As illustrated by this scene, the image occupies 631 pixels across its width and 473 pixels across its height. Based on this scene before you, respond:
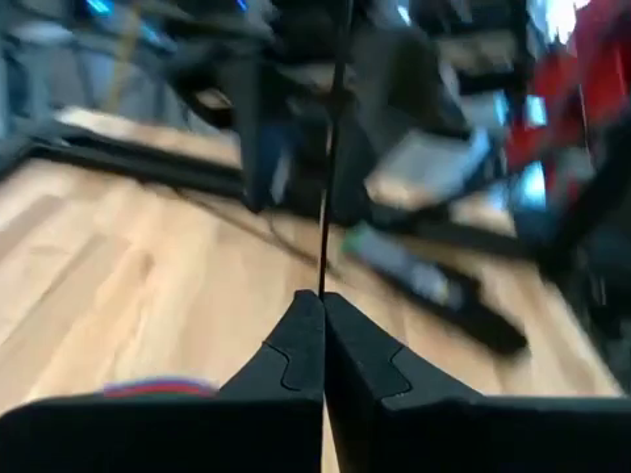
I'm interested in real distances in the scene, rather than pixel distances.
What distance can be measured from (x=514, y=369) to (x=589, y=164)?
1.040 feet

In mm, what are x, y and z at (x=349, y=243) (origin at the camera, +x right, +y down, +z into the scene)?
(40, 9, 532)

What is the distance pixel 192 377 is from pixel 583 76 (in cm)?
219.1

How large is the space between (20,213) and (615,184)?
2.386 feet

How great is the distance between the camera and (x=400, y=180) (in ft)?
2.52

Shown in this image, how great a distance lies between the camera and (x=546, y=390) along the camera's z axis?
17.28 inches

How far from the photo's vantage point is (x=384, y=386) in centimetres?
6.2

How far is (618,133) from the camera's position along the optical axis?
0.56 meters

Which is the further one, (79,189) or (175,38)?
(175,38)

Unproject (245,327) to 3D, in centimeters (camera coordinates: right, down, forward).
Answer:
(-6.9, 8.9, 40.8)

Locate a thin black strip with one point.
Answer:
(330, 157)

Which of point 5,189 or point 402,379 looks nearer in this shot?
point 402,379

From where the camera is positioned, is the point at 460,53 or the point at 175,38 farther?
the point at 175,38

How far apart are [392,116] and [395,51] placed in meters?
0.03

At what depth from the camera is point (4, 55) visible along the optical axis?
1305mm

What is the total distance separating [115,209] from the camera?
0.51 meters

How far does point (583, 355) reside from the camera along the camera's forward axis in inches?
19.58

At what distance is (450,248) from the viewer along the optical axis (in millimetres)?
619
